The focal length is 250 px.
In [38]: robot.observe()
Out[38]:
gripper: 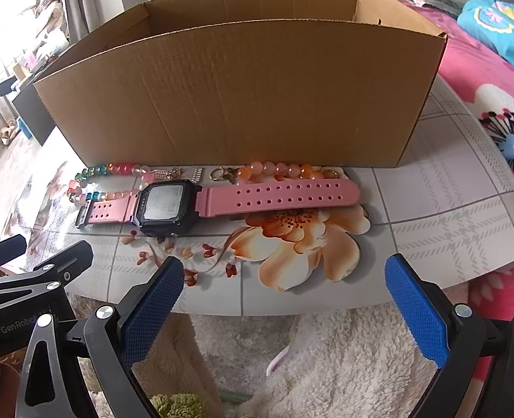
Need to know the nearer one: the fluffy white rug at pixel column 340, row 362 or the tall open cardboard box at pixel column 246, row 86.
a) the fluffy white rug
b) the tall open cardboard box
b
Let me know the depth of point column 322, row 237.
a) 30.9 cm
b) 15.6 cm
b
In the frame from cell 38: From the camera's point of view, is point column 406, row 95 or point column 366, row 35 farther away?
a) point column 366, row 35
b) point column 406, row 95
b
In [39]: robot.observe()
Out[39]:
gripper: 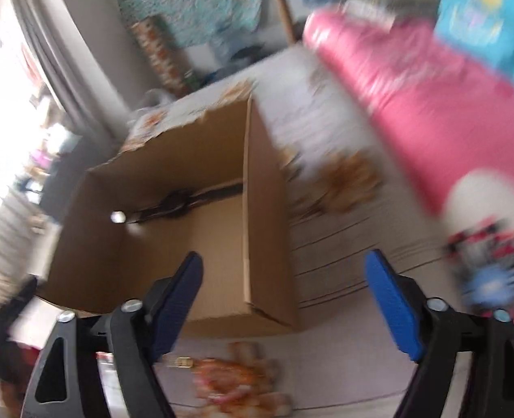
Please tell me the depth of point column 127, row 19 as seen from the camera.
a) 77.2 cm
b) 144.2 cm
b
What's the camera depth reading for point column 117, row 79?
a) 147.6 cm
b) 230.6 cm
a
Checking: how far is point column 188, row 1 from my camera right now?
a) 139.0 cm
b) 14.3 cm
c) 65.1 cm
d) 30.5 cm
a
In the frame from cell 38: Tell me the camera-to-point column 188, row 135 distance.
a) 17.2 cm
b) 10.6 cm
a
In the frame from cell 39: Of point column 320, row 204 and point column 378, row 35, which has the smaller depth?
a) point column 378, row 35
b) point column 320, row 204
b
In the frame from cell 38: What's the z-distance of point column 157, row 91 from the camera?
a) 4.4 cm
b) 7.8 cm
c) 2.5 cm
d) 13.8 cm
d
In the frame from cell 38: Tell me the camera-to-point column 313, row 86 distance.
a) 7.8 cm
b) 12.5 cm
b
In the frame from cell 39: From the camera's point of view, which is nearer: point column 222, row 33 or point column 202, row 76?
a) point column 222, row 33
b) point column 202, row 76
a
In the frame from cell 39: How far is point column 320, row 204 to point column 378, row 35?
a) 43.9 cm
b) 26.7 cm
a
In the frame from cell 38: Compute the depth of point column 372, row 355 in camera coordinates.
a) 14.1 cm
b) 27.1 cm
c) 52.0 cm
a
